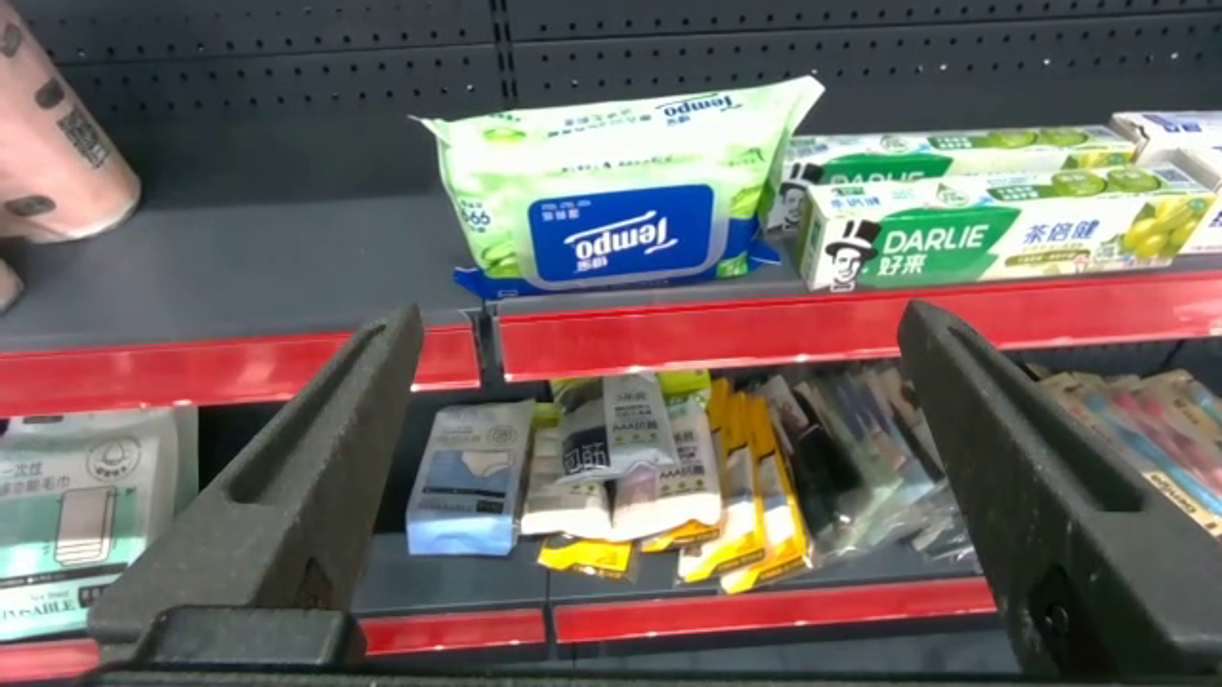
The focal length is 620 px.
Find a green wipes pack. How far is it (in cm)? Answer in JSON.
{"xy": [613, 191], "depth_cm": 32.3}
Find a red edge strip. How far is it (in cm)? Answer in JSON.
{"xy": [652, 619], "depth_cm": 74.4}
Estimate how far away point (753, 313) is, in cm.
38.6
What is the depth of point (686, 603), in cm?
74.6
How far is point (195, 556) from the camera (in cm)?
7.3
